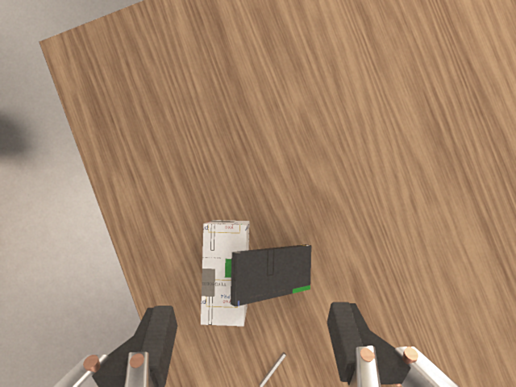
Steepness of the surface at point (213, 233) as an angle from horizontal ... 0 deg
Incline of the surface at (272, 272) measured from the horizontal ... 39 deg
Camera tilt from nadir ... 2 deg
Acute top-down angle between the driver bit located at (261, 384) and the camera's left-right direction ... 53 deg
